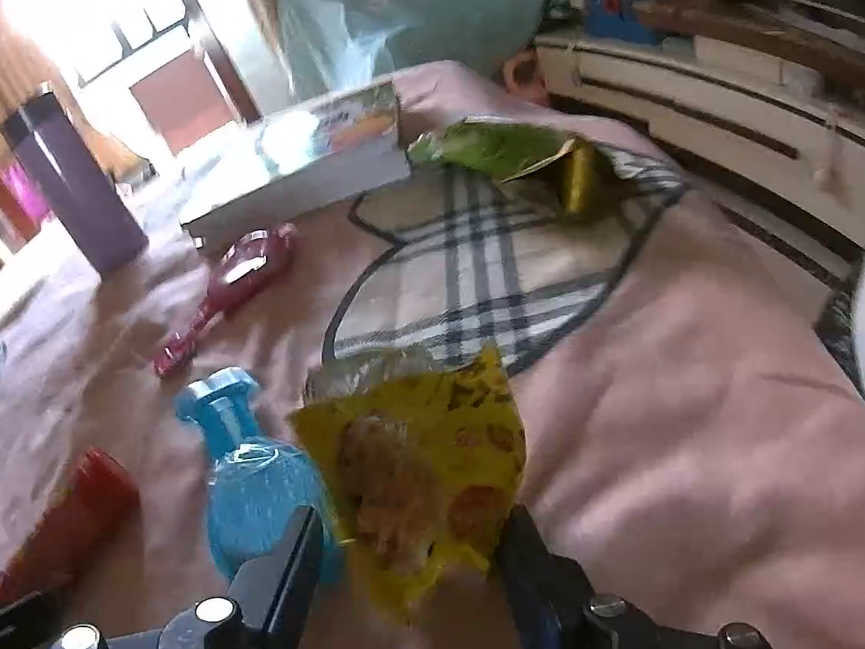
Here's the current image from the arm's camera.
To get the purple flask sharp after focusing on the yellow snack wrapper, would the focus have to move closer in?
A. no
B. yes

A

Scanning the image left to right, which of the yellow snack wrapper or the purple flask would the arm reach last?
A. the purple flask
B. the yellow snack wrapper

B

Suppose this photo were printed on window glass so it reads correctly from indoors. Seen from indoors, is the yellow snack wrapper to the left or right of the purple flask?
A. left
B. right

B

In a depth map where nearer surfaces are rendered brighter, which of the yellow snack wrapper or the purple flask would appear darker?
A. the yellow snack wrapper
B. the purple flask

B

